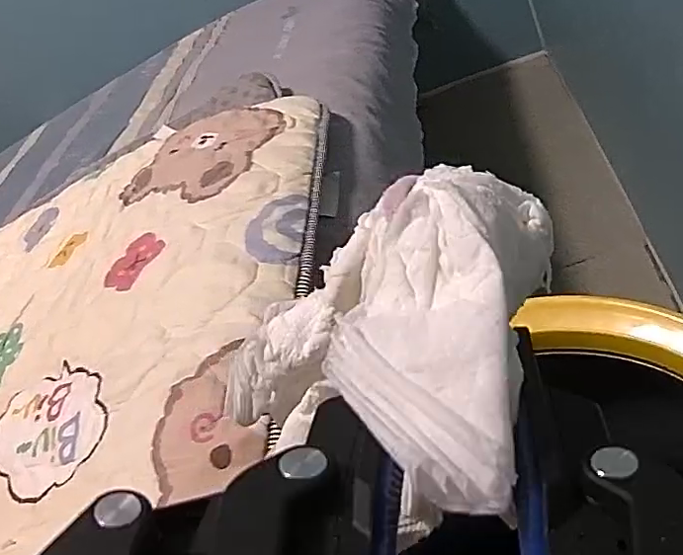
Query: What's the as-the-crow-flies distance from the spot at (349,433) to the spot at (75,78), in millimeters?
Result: It comes to 2033 millimeters.
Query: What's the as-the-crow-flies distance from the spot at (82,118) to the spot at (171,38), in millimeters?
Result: It comes to 369 millimeters.
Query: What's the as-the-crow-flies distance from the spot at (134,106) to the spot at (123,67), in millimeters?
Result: It comes to 522 millimeters.
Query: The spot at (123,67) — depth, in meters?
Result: Roughly 1.76 meters from the viewpoint.
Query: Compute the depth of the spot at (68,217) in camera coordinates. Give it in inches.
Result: Its depth is about 31 inches.
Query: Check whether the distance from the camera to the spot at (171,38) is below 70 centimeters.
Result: No.
